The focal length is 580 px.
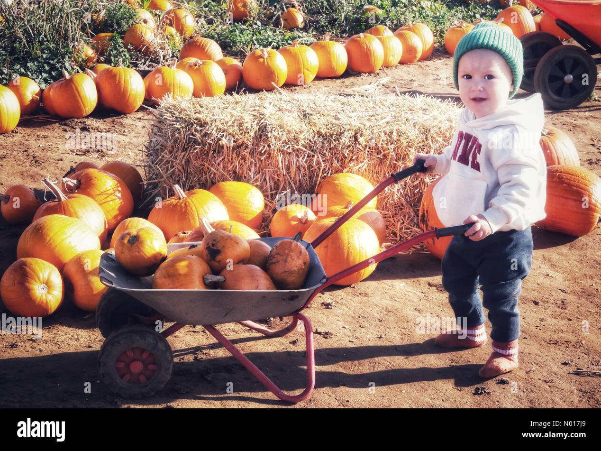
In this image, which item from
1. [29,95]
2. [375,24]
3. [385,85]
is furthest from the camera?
[375,24]

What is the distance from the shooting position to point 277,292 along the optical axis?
2.68 meters

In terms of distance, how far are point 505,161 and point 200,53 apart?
21.2 feet

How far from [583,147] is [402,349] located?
14.0 feet

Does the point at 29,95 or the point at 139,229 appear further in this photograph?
the point at 29,95

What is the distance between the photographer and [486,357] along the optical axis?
11.2 feet

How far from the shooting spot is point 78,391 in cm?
291

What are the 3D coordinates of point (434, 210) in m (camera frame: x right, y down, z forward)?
(1.00, -0.11, 4.37)

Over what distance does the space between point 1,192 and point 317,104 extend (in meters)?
2.97

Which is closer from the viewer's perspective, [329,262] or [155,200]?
[329,262]

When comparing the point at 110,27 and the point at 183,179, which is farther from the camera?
the point at 110,27

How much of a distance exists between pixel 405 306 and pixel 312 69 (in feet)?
16.6

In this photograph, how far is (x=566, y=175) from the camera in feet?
15.5

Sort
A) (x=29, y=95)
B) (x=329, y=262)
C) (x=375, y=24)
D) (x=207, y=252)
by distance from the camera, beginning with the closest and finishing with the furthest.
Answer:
(x=207, y=252) < (x=329, y=262) < (x=29, y=95) < (x=375, y=24)

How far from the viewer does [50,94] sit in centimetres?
681

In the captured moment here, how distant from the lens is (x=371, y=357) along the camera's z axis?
3.41 meters

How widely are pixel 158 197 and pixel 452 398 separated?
2924 millimetres

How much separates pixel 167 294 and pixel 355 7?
9.14 m

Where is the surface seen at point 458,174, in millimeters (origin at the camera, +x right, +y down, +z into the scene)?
(831, -267, 3069)

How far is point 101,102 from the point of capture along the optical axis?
7.09 meters

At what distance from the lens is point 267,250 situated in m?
3.07

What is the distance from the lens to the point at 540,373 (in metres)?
3.25
